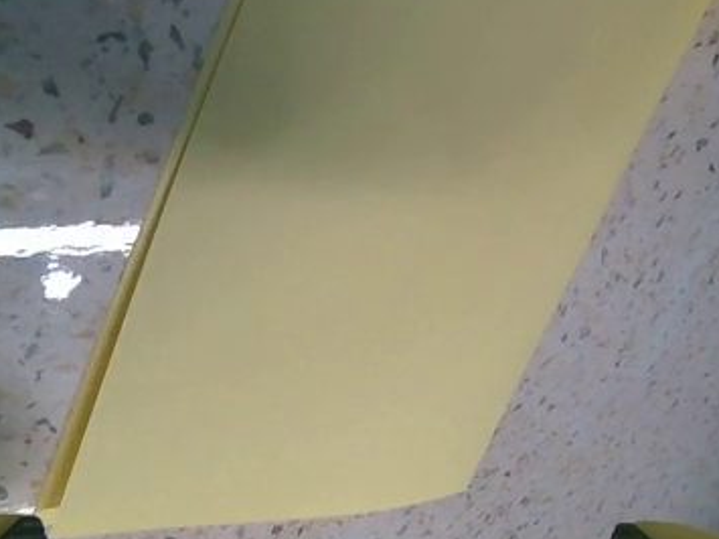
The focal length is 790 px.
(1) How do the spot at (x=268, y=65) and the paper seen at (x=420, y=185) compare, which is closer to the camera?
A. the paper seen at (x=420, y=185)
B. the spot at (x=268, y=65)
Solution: B.
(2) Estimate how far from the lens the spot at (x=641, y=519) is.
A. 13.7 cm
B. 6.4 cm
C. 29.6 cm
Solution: C.
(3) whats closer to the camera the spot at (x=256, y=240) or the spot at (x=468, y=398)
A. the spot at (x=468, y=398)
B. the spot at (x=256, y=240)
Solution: B.
